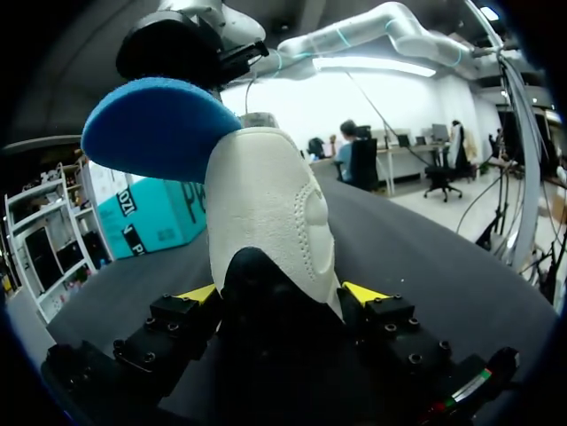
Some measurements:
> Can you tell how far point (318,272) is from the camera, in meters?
0.087 m
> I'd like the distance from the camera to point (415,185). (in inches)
115.9 in
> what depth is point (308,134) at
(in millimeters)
3041 mm
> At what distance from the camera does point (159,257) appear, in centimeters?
30.4 cm
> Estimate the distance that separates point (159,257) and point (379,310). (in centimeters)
37.7 cm
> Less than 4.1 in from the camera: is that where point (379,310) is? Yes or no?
yes
